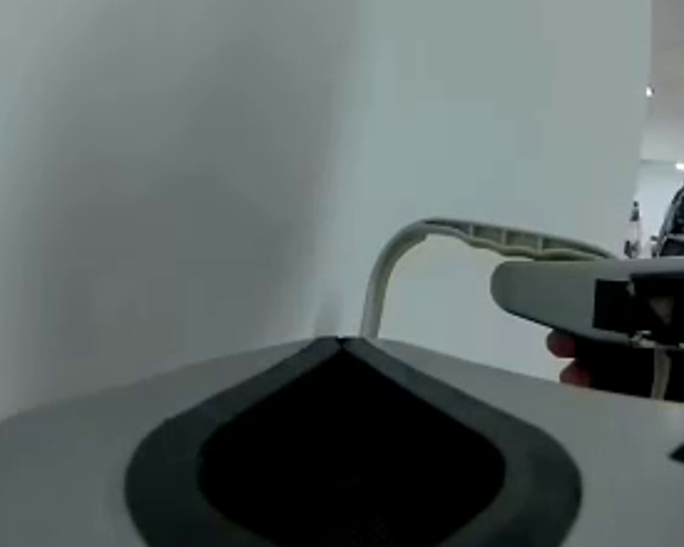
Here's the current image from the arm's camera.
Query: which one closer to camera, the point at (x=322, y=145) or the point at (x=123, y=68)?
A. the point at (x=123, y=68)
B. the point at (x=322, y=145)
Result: A
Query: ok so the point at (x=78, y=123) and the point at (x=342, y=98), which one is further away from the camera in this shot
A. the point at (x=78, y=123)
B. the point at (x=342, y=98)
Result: B
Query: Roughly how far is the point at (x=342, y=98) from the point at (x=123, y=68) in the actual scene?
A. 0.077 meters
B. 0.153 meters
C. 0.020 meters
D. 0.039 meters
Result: B
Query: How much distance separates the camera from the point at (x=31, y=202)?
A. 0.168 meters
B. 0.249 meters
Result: A
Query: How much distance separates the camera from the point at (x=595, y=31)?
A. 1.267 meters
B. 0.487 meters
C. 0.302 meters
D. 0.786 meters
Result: B
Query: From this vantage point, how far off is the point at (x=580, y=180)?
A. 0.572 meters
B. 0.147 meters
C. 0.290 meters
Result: A
